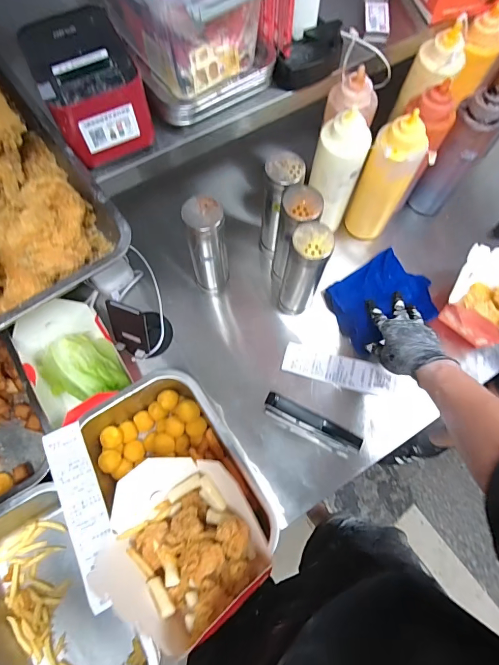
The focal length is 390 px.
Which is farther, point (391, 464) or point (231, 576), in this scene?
point (391, 464)

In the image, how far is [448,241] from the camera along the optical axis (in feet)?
2.814

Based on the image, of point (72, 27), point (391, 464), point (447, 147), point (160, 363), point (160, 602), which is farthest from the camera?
point (391, 464)

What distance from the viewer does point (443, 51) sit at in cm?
67.1

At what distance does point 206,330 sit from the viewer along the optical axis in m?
1.016

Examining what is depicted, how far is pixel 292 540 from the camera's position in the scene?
1291 mm

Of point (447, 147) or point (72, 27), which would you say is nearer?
point (72, 27)

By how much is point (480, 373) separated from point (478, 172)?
53.4 cm

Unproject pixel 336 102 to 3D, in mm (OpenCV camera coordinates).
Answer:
(141, -370, 645)

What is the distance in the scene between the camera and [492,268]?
0.731m

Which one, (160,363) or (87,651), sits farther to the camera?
(160,363)

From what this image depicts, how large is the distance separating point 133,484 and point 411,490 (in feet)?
3.879

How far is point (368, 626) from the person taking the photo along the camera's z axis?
0.344 metres

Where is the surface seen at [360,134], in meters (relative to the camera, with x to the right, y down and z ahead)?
(0.168, -0.299, 0.605)

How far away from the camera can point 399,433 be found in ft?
2.316

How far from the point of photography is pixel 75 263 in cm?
44.1

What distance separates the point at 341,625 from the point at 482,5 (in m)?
0.927

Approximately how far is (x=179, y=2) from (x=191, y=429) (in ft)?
1.805

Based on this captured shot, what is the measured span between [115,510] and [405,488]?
1178 mm

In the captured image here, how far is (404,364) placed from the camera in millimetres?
551

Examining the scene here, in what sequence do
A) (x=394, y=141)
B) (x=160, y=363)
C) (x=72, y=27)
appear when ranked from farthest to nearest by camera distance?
(x=160, y=363) → (x=394, y=141) → (x=72, y=27)

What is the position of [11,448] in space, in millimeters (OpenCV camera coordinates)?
(-403, 197, 642)

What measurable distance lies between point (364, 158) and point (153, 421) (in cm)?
55.1
